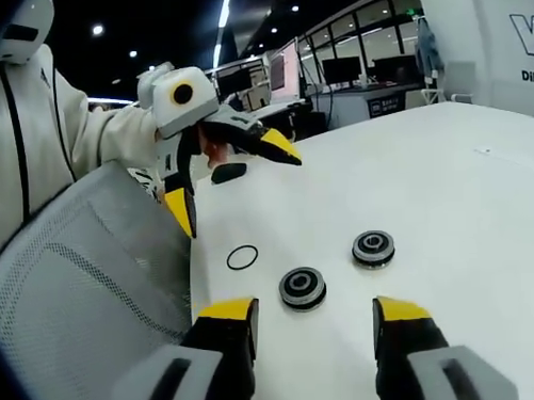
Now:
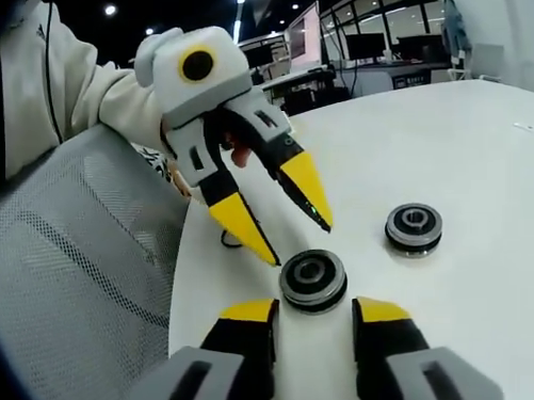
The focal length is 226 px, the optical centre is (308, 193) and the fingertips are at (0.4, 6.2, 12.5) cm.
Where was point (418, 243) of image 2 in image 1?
[375, 259]
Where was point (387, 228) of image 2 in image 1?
[353, 249]
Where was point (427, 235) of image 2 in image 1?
[383, 252]
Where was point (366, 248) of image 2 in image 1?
[338, 263]
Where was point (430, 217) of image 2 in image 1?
[384, 240]
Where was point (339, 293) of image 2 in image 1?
[321, 295]
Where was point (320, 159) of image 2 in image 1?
[298, 190]
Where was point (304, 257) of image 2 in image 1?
[295, 272]
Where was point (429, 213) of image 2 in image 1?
[383, 237]
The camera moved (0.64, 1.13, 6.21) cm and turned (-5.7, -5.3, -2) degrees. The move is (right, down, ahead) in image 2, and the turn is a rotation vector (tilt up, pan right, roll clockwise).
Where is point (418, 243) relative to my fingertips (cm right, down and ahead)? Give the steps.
Match in image 1: (375, 259)
Lens distortion: too large to triangulate
Depth by eye ~ 13.2 cm
Right of the camera ~ 7.1 cm
Down from the camera ~ 3.2 cm
From the fingertips = (right, down, depth) - fingertips = (7.1, 3.2, 13.2) - (0.4, 6.2, 12.5) = (6.7, -3.0, 0.7) cm
Would the fingertips close on that exact spot? no
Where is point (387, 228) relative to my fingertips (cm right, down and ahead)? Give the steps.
Match in image 1: (353, 249)
Lens distortion: too large to triangulate
Depth by eye ~ 15.4 cm
Right of the camera ~ 5.6 cm
Down from the camera ~ 2.5 cm
From the fingertips = (right, down, depth) - fingertips = (5.6, 2.5, 15.4) - (0.4, 6.2, 12.5) = (5.2, -3.7, 2.9) cm
Would the fingertips close on that exact spot? no
